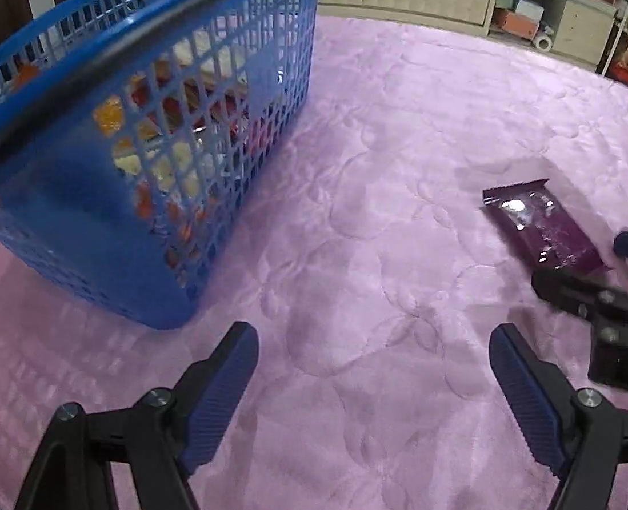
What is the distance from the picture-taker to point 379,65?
28.8 centimetres

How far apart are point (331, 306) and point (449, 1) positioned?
147.9 cm

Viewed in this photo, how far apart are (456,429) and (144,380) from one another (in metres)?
0.14

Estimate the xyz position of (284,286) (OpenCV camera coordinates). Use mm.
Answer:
(-14, 15, 168)

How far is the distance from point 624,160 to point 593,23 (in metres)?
1.42

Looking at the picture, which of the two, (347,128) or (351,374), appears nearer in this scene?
(351,374)

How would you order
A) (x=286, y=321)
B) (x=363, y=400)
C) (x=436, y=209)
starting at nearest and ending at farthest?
(x=363, y=400)
(x=286, y=321)
(x=436, y=209)

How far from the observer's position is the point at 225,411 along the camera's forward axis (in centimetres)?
9.1

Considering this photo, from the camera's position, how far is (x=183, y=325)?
0.16 meters

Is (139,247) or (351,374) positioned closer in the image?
(139,247)

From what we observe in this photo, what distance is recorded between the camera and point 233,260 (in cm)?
17.8

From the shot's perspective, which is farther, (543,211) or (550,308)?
(543,211)

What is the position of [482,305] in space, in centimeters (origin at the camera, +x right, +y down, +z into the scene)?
(7.9, 2.6, 15.4)

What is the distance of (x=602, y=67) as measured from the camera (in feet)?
3.30

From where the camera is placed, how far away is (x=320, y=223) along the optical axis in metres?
0.19

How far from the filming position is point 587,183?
0.639 feet

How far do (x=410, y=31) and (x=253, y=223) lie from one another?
1.056 ft

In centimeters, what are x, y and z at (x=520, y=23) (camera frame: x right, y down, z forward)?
(82.8, -97.4, 103.9)

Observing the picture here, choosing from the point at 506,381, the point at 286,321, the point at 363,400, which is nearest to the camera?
the point at 506,381

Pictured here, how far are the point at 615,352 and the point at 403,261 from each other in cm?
10.9

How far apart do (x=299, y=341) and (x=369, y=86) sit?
218 mm

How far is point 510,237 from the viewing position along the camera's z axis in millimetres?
174

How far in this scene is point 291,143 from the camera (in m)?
0.23
